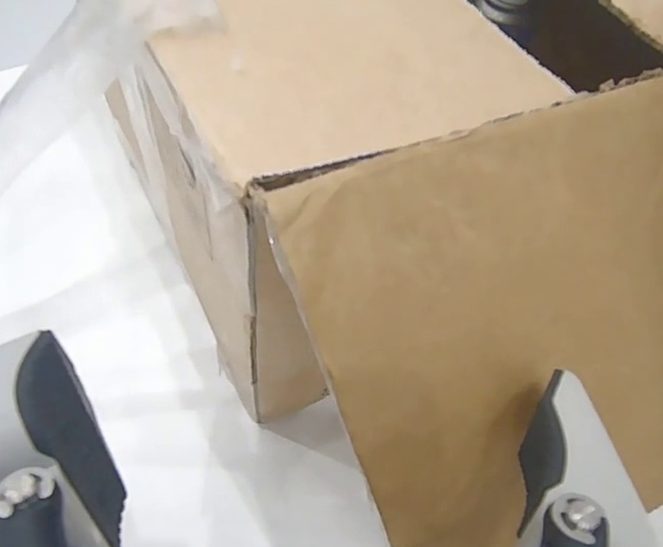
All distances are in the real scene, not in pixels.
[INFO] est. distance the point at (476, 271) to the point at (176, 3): 11.6 centimetres.
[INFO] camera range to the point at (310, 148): 12.6 centimetres.
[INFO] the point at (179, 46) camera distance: 14.6 centimetres.
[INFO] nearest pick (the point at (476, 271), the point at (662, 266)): The point at (476, 271).
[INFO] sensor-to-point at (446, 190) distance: 12.5 centimetres.
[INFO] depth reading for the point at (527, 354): 13.3 centimetres.
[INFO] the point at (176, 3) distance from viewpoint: 15.0 centimetres.
